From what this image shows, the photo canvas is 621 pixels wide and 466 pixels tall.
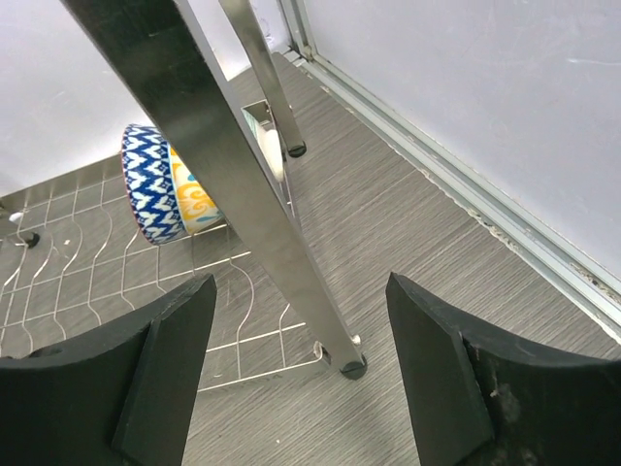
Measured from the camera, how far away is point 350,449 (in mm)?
290

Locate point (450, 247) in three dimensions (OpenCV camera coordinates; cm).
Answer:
(13.3, 0.9, 34.9)

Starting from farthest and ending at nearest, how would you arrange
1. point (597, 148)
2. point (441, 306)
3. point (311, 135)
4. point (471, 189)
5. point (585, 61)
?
point (311, 135)
point (471, 189)
point (597, 148)
point (585, 61)
point (441, 306)

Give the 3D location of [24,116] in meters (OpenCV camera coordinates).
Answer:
(-0.368, -0.159, 0.494)

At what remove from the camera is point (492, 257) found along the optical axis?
13.15 inches

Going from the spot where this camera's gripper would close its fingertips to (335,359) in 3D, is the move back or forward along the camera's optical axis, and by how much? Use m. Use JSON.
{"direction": "forward", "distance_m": 0.134}

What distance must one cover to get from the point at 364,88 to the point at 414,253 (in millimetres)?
304

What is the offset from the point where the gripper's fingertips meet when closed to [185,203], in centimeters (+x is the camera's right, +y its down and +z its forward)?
(-9.7, -4.6, 16.6)

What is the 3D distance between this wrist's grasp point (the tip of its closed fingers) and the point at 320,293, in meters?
0.04

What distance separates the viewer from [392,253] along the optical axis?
36.2 centimetres

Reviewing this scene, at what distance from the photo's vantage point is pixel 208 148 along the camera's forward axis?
9.9 centimetres

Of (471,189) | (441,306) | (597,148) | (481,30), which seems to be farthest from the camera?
(471,189)

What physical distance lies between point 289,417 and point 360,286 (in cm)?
12.8

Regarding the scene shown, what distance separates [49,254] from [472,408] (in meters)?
0.55

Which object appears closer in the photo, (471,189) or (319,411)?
(319,411)

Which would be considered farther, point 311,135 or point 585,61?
point 311,135

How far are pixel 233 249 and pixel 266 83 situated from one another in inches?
6.83

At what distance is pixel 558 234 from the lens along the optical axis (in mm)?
375

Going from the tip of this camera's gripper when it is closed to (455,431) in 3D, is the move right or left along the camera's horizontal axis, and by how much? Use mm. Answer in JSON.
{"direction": "right", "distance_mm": 35}

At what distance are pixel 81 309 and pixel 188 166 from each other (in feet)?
1.34

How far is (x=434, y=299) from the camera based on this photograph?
4.44 inches

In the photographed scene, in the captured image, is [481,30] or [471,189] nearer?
[481,30]

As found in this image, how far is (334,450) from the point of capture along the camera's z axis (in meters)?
0.29

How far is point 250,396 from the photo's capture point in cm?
33.1

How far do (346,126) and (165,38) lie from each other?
40.4cm

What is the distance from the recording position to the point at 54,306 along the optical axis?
0.44 metres

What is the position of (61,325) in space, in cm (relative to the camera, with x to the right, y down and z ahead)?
(-27.5, 9.9, 42.6)
